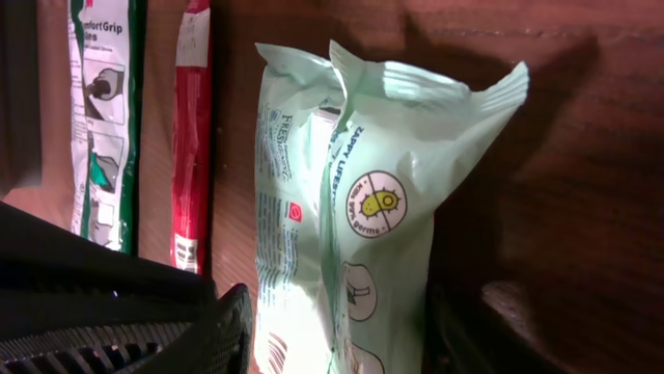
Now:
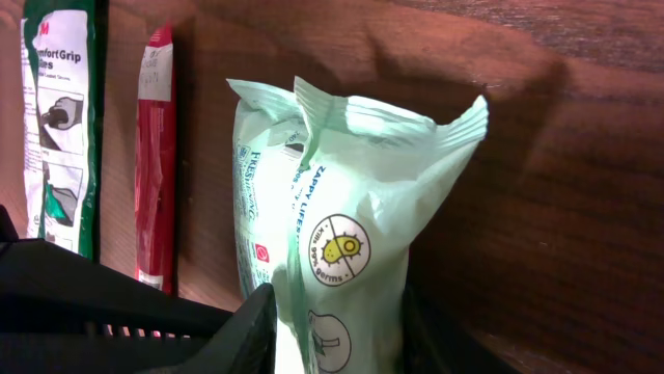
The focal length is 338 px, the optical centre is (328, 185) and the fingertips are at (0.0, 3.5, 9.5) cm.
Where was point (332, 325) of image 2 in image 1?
[363, 275]
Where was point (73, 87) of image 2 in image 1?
[115, 58]
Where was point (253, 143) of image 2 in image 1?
[284, 107]
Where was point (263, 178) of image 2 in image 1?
[295, 140]
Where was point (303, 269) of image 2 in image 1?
[338, 224]
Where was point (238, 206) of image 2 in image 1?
[269, 168]
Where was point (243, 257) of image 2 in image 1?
[261, 220]
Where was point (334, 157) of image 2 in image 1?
[371, 119]
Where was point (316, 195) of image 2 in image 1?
[355, 154]
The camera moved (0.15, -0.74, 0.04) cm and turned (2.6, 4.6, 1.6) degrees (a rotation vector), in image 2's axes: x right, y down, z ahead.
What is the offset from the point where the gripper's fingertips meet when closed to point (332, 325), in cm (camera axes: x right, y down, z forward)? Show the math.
Same point in image 1: (363, 275)
Lens distortion: small
With the camera's turn undone = (363, 275) rotated by (-2.6, -4.6, -1.6) degrees = (339, 290)
Parallax in y = 290 − 325 = -35 px
Pixels from centre = 290 − 185 = 105 px
Depth = (focal length × move down − pixels from centre × move ahead) / parallax = (338 × (-0.74) − 105 × 0.04) / (-35) = (-250.12 − 4.2) / (-35) = -254.32 / (-35) = 7.3 cm
Right of the camera = (x − centre x) × depth / focal length = (332 − 328) × 7.3 / 338 = 0.1 cm
Down from the camera = (y − centre y) × depth / focal length = (325 − 185) × 7.3 / 338 = 3.0 cm
From the fingertips = (right, down, depth) − fingertips = (0.1, 3.0, 7.3) − (0.0, 3.5, 9.5) = (0.1, -0.5, -2.2) cm
If I closed now, would that point be between the fingertips? maybe
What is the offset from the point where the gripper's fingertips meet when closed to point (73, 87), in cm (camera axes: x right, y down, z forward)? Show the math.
Same point in image 1: (115, 58)
Lens distortion: small, but the parallax is too slight for a reliable depth
Depth by eye ≈ 20.6 cm
Right of the camera ≈ -15.8 cm
Down from the camera ≈ -6.0 cm
From the fingertips = (right, down, depth) − fingertips = (-15.8, -6.0, 20.6) − (0.0, 3.5, 9.5) = (-15.8, -9.5, 11.1) cm
If I closed now, would that point be between the fingertips? no
